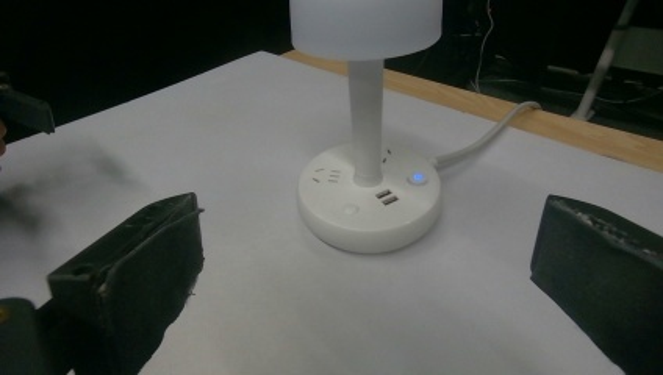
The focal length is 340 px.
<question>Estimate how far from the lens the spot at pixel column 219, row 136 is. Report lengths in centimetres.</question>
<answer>40 cm</answer>
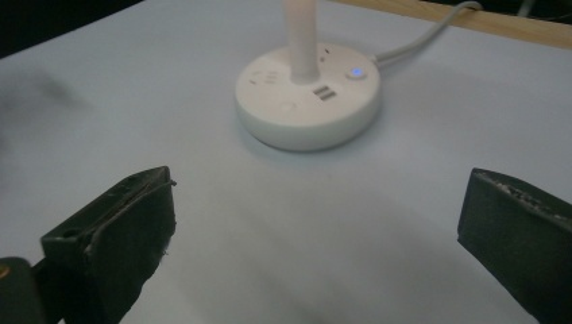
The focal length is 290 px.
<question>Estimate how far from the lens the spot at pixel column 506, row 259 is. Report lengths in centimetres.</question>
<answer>7 cm</answer>
